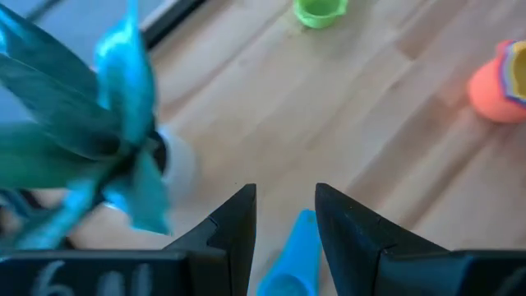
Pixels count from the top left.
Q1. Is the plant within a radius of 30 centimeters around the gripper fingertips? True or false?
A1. true

